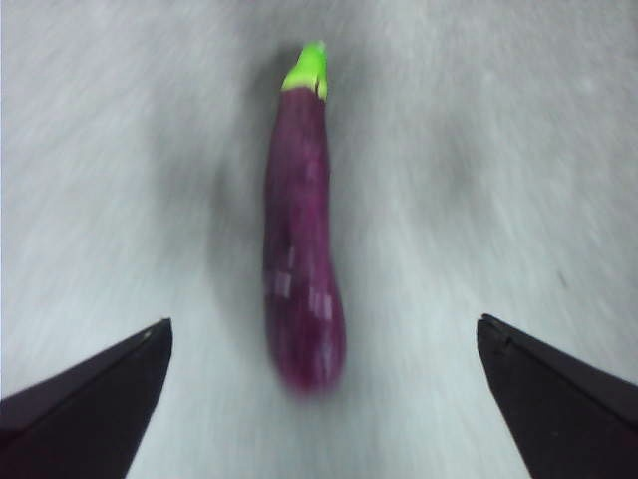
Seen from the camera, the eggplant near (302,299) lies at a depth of 20.6 cm.
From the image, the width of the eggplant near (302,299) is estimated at 3.1 cm.
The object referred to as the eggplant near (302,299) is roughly 16.0 cm long.
